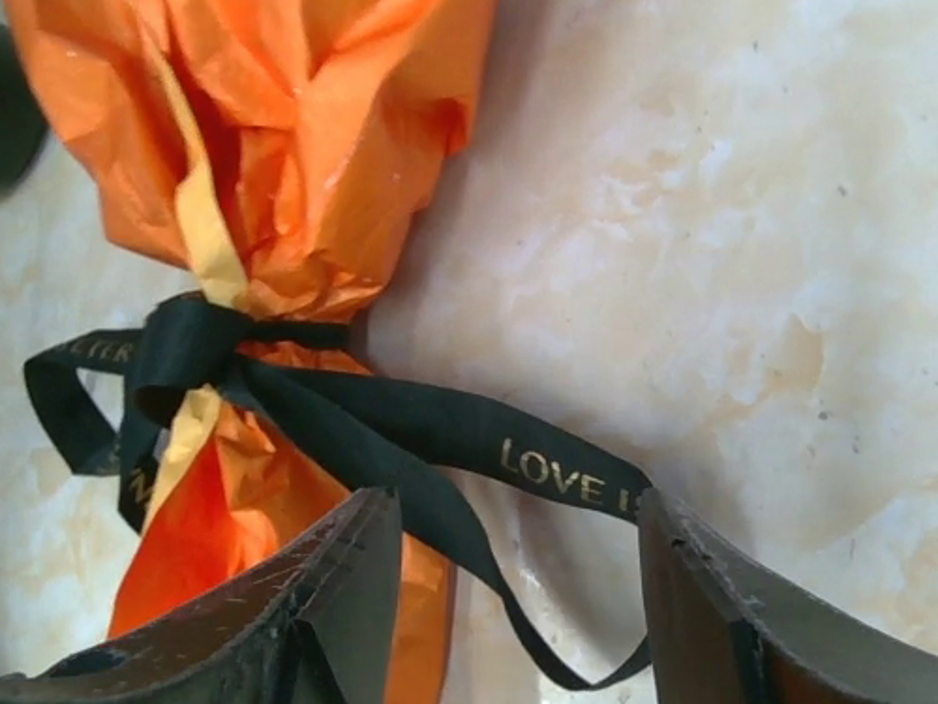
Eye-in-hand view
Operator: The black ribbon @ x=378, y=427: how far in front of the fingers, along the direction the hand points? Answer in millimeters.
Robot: 65 mm.
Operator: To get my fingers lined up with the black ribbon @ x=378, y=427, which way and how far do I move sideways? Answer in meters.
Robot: 0.042 m to the left.
